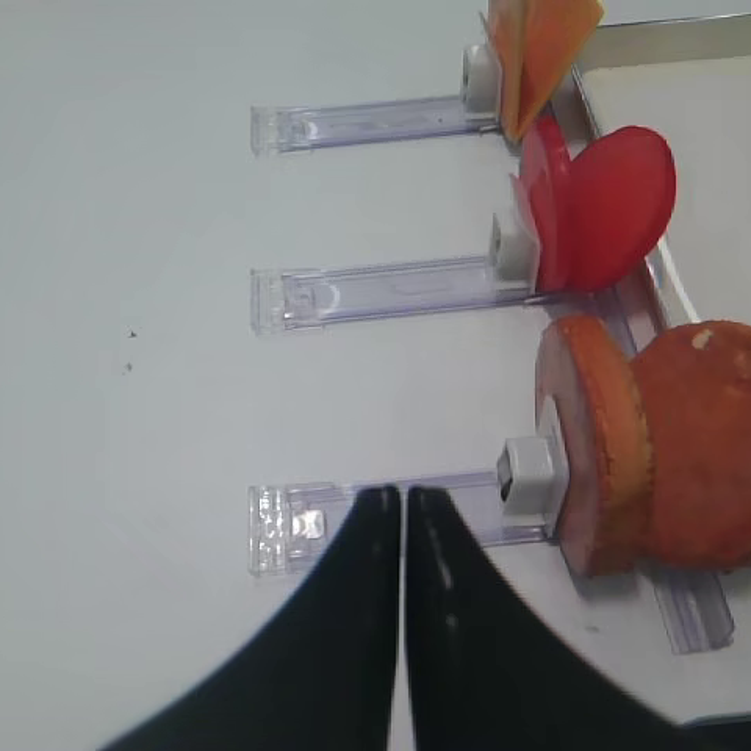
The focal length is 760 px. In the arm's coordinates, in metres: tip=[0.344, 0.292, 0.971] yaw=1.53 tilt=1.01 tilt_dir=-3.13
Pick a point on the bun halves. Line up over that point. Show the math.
Bun halves: at (686, 446)
Spot straight below the gripper: (438, 741)
Error right in the picture ≈ 0.098 m
Error up in the picture ≈ 0.089 m
Picture right, in the arm's axes = (cos(yaw), sin(yaw)) = (cos(1.53), sin(1.53)) = (0.041, 0.999)
Picture up, in the arm's axes = (-sin(yaw), cos(yaw)) = (-0.999, 0.041)
Move = error right · picture right + error up · picture up = 0.098 · (0.041, 0.999) + 0.089 · (-0.999, 0.041) = (-0.085, 0.102) m
New position = tip + move = (0.344, 0.292) + (-0.085, 0.102) = (0.259, 0.394) m
Distance to move = √((-0.085)² + 0.102²) = 0.133 m
Lined up already (within 0.02 m)? 0.133 ≥ 0.02, so no
